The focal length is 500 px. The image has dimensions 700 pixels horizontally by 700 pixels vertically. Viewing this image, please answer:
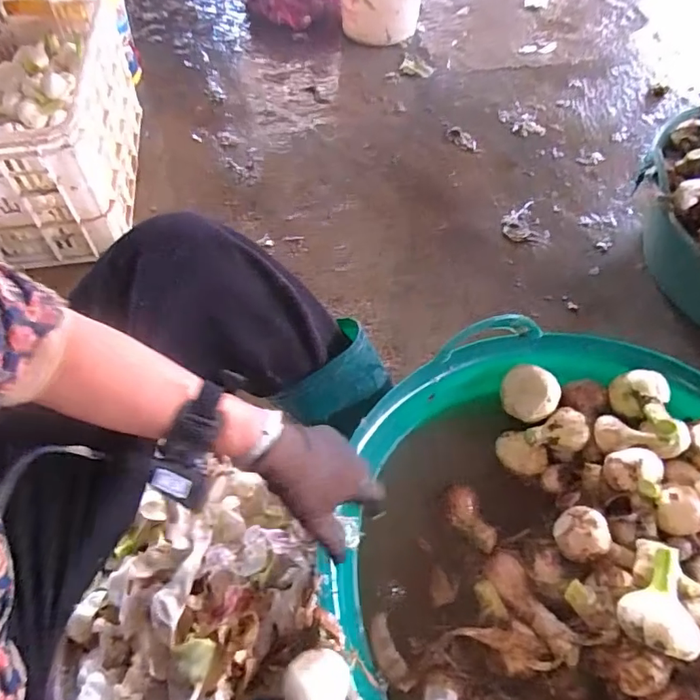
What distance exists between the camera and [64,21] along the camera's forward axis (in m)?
0.94

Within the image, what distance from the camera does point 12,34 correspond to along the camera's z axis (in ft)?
3.05

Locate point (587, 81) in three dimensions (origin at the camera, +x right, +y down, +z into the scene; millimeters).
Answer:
(614, -709, 1289)

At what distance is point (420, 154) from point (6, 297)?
0.99m

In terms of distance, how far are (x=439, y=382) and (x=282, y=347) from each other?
21.4 centimetres

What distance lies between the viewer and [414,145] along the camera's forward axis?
1.11 meters

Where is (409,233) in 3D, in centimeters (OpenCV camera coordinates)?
(11.1, -23.5, 96.4)

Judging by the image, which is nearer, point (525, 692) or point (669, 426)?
point (525, 692)

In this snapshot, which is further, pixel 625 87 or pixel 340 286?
pixel 625 87

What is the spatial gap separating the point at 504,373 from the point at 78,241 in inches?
29.45

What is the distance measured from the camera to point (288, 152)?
110.5cm

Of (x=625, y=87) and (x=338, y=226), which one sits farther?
(x=625, y=87)

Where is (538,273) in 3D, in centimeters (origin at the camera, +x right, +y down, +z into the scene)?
(34.9, -15.1, 95.6)

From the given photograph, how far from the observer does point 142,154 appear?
1.09 meters

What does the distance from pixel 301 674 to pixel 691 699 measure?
0.34 metres

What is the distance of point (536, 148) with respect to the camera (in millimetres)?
1127

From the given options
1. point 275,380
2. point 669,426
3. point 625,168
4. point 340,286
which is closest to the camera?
point 275,380

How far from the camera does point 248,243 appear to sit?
1.508 ft

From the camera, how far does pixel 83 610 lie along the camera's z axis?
0.59 m

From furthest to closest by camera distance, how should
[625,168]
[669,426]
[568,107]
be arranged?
[568,107]
[625,168]
[669,426]

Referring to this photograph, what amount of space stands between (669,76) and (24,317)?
1632 millimetres

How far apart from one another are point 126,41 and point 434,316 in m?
0.98

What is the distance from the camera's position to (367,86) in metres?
1.26
